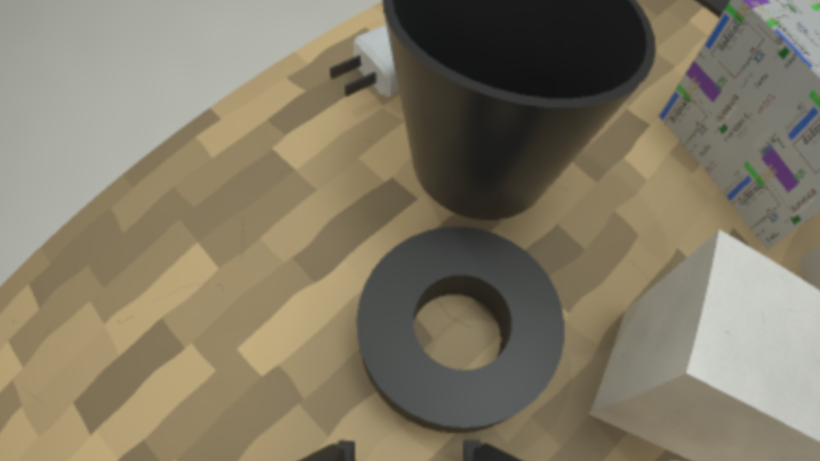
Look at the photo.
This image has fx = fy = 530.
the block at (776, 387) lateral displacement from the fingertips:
96 mm right
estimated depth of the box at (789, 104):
160 mm
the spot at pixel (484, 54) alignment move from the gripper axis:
30 mm right, 137 mm up
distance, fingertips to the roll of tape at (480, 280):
62 mm
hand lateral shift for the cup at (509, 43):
39 mm right
